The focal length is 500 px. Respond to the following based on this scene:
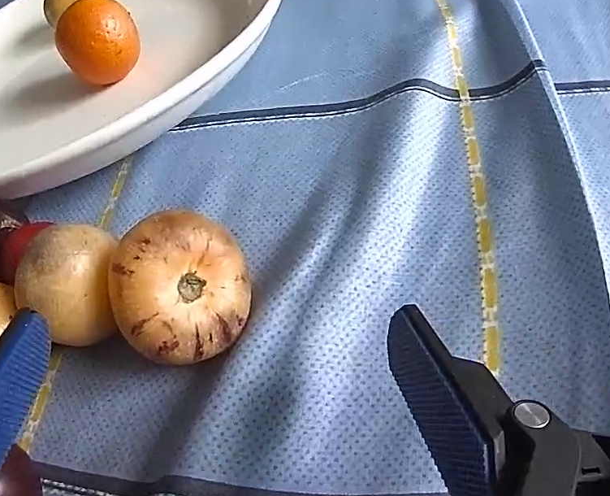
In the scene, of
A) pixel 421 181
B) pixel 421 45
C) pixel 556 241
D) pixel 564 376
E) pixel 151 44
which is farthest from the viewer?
pixel 151 44

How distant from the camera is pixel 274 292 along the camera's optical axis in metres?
0.166

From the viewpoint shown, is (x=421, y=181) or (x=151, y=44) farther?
(x=151, y=44)

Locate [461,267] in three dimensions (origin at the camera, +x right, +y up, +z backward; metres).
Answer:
(0.052, -0.007, -0.162)

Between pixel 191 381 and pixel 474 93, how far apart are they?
165 millimetres

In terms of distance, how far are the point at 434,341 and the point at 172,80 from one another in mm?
196

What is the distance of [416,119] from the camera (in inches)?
7.79

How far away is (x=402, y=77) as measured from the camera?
0.219 meters

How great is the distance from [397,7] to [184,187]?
161mm

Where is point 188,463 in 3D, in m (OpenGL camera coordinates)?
(-0.032, -0.064, -0.135)

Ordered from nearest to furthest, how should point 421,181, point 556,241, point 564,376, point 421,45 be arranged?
point 564,376 < point 556,241 < point 421,181 < point 421,45

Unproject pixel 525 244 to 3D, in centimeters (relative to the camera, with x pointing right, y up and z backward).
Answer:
(7.5, -0.1, -15.9)

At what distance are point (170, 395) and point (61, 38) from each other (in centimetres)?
18.4

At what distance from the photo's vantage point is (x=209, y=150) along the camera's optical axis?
215 mm

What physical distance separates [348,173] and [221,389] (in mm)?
94

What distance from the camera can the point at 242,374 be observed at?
14.9 centimetres

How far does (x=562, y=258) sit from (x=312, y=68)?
0.152 metres

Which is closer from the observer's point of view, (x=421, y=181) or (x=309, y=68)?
(x=421, y=181)

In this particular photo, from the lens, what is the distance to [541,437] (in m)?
0.073

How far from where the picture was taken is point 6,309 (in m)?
0.144

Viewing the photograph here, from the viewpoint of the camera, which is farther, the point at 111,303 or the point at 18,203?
the point at 18,203

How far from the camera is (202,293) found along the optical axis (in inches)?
5.63

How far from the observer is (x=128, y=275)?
13.6cm
